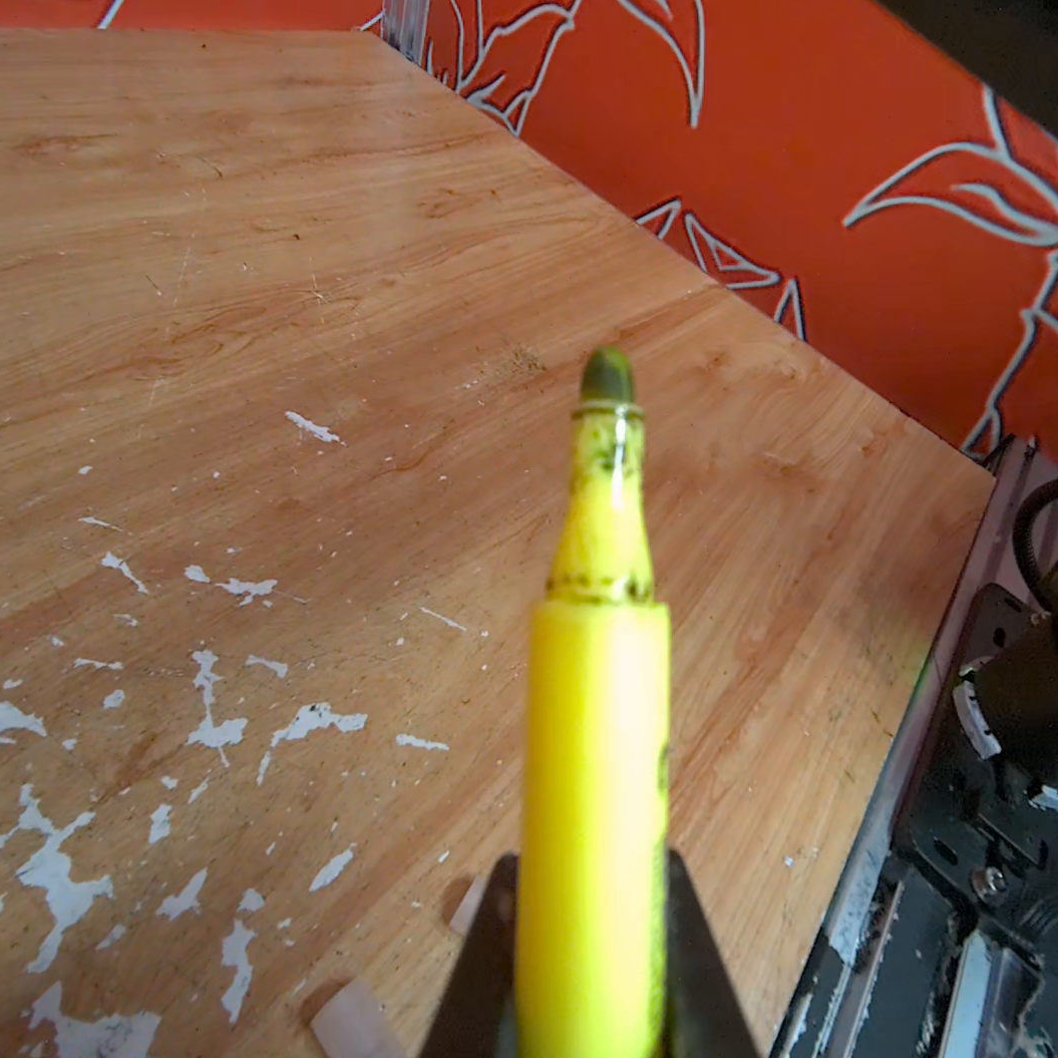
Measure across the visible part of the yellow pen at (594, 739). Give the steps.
Physical size ~ 1.3 cm
Endpoints: (528, 739), (666, 741)
Size in pixels = sqrt((666 - 528)**2 + (741 - 739)**2) = 138 px
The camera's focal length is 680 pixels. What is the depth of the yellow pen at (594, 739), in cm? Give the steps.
Distance from the camera = focal length * physical size / size in pixels = 680 * 1.3 / 138 = 6.4 cm
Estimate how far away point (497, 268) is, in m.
0.474
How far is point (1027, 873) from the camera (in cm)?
28.2
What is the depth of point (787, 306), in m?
0.634
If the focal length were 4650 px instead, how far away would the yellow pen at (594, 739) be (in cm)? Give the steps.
Distance from the camera = focal length * physical size / size in pixels = 4650 * 1.3 / 138 = 43.8 cm
